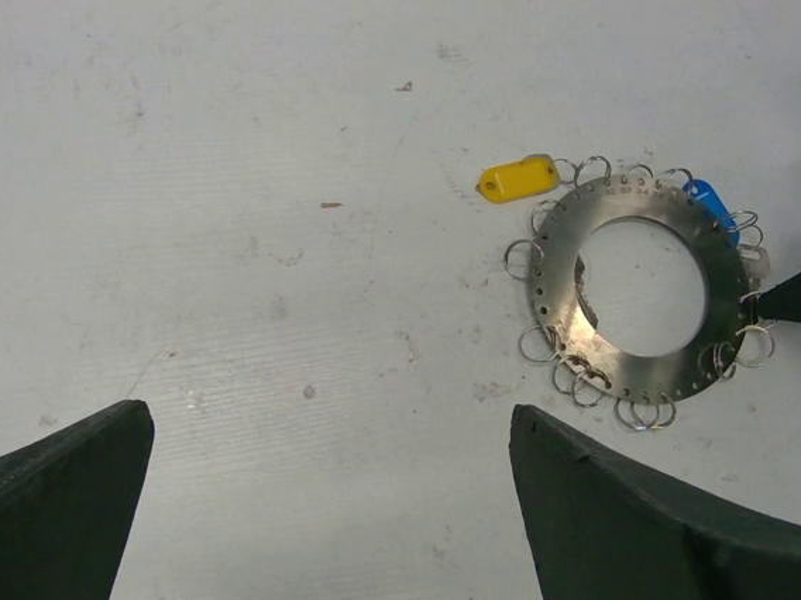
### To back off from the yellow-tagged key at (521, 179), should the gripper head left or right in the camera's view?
left

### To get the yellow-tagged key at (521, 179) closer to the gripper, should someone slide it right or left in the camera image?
left

